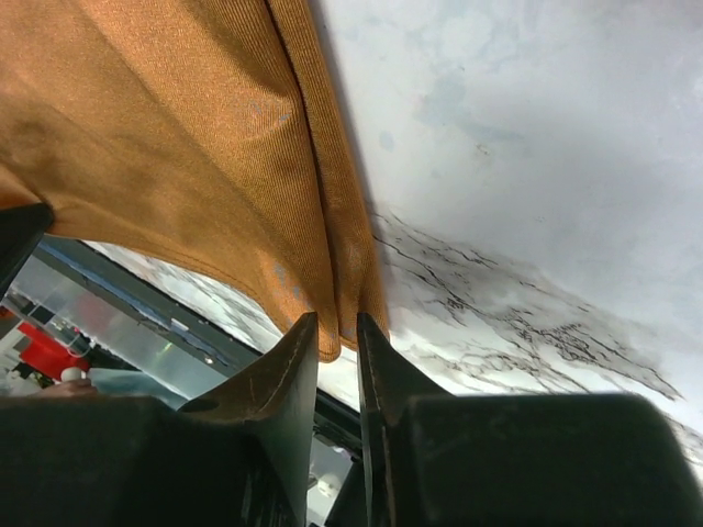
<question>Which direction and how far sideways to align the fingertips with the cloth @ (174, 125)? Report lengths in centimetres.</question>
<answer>4.9 centimetres left.</answer>
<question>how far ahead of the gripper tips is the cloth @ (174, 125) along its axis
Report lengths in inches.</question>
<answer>1.4 inches.</answer>
